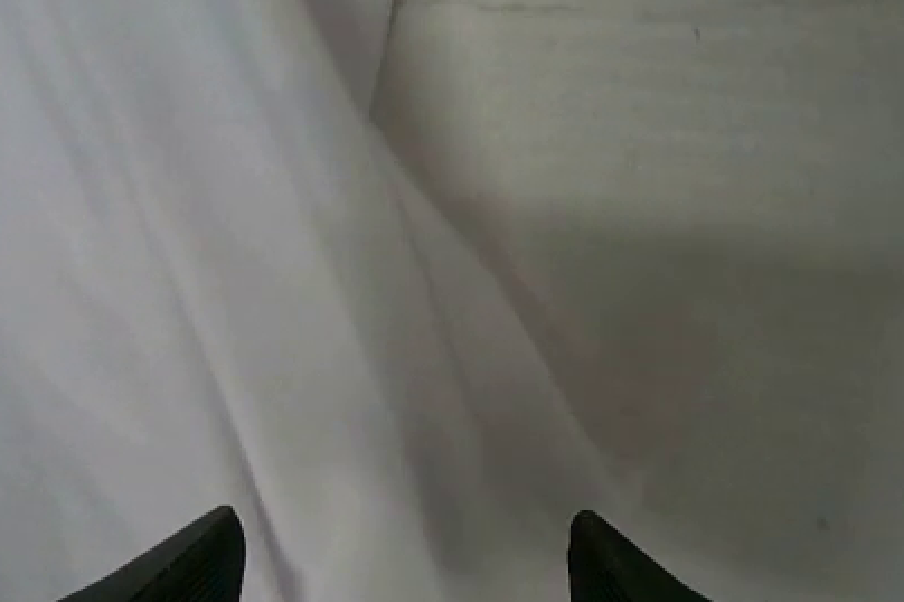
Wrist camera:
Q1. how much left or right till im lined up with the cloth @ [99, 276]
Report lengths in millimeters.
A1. Around 70 mm to the left.

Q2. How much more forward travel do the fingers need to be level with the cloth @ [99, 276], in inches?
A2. I'd say 2.6 in.

